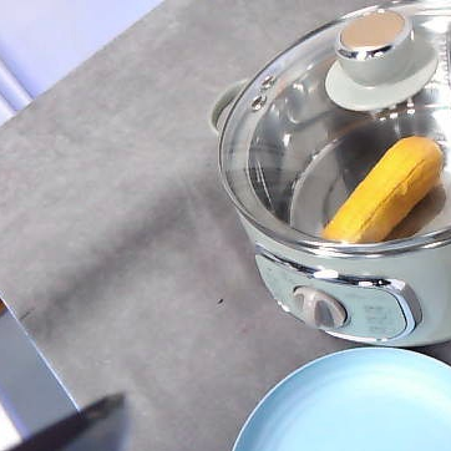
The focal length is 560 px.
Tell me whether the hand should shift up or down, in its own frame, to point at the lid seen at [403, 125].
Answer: up
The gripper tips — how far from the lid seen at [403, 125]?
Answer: 389 mm
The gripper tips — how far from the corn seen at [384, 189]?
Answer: 297 mm
